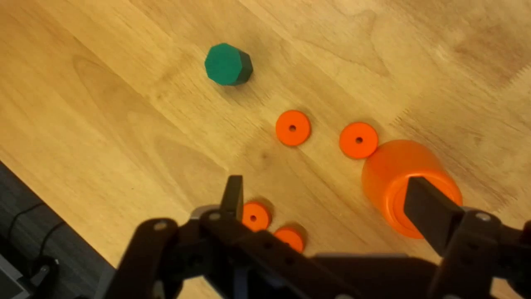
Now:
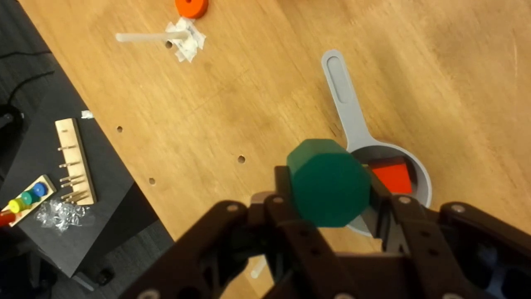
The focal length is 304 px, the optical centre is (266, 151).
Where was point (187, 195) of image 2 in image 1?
out of view
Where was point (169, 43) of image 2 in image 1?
hidden
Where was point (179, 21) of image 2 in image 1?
hidden
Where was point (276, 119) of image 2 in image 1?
out of view
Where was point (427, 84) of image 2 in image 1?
out of view
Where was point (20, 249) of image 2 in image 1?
out of view
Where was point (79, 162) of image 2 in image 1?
out of view
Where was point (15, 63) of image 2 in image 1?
[39, 213]
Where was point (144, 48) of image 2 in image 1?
hidden
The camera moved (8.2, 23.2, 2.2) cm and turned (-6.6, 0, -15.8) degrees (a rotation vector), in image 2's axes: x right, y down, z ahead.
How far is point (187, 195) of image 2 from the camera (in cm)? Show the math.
Match in image 1: out of view, so can't triangulate
Depth ~ 38.9 cm
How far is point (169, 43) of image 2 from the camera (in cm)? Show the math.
Match in image 1: hidden, so can't triangulate
Depth ~ 35.6 cm
